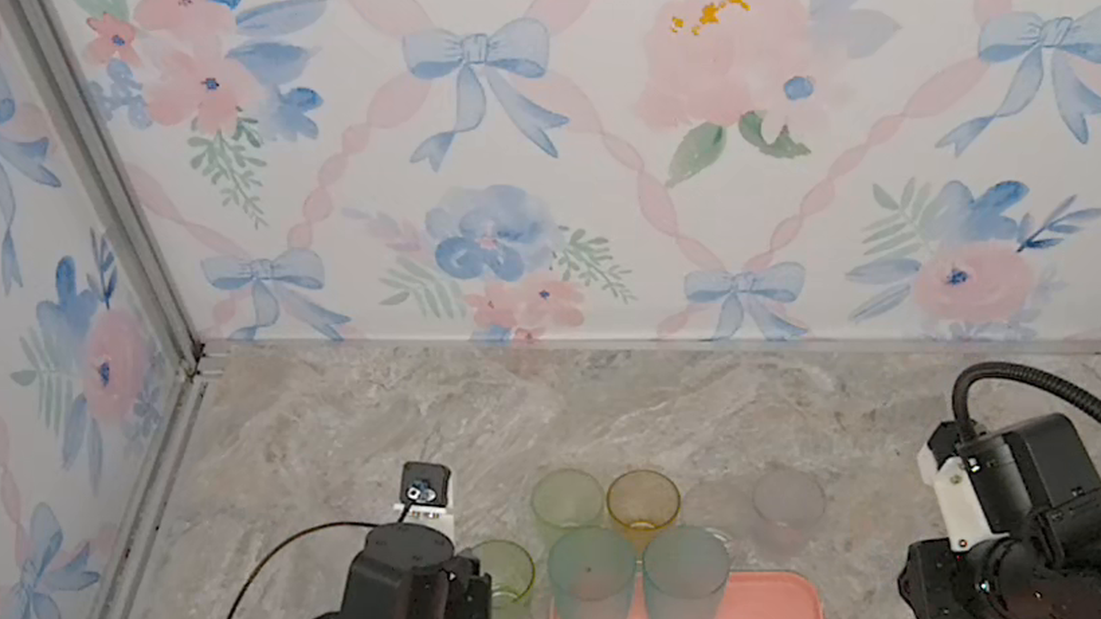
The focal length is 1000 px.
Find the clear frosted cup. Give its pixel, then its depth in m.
(733, 521), 1.068 m
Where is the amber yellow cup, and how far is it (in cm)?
(646, 492), 102.7 cm
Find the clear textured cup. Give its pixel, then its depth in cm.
(792, 498), 100.9 cm
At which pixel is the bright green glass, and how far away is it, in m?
(509, 563), 0.965 m
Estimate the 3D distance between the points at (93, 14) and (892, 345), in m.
0.95
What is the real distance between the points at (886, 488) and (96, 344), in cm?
88.2
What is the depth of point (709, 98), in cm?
103.5
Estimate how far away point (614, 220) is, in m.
1.15
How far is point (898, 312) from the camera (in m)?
1.26
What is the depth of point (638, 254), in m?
1.18
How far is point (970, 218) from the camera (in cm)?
115.2
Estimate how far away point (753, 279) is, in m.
1.23
